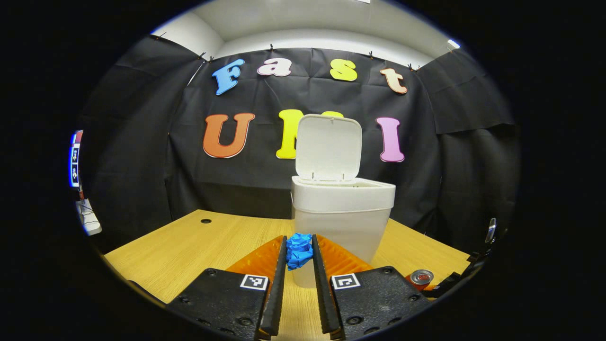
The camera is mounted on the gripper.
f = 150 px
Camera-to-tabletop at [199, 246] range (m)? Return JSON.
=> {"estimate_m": 0.346}
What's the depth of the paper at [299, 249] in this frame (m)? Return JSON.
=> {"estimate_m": 0.124}
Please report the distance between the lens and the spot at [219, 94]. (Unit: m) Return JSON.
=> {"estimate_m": 0.687}
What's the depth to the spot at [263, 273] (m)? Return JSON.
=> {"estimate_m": 0.077}
